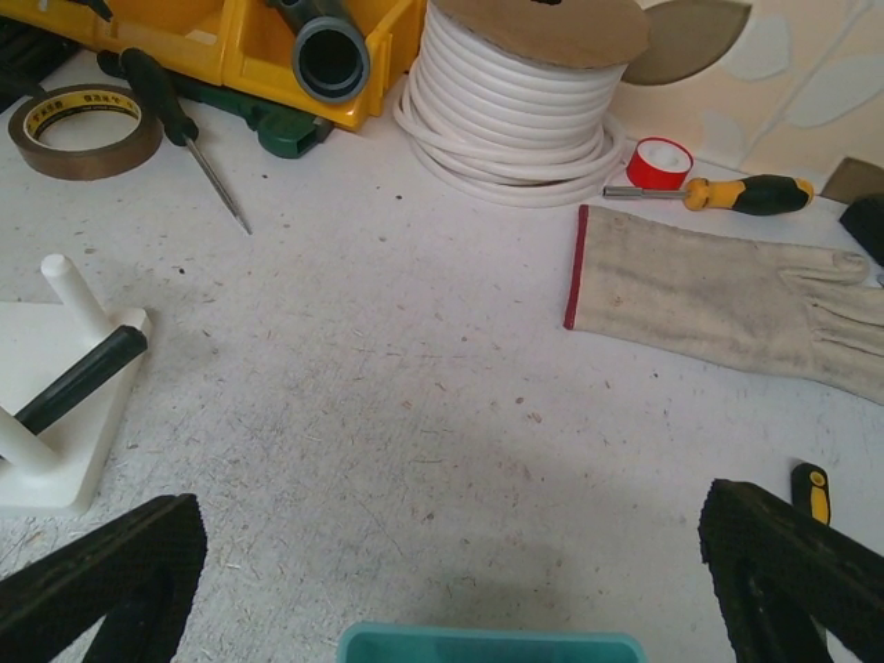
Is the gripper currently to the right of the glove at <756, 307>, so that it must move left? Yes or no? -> no
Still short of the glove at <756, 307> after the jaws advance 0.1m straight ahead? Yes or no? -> yes
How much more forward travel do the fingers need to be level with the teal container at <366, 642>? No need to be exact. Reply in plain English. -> Ignoring sideways offset, the teal container at <366, 642> is ahead of the fingertips along the gripper's axis by 0.05m.
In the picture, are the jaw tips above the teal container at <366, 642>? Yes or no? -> Yes.
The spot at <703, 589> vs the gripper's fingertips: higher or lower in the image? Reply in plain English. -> The spot at <703, 589> is lower in the image.
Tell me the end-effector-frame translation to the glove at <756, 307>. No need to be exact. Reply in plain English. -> In the end effector's frame, the offset from the fingertips to the glove at <756, 307> is 0.21m right, 0.08m down and 0.27m forward.
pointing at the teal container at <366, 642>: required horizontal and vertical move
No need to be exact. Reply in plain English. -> To line the gripper up with the teal container at <366, 642>, it should move 0.03m left and 0.11m down.
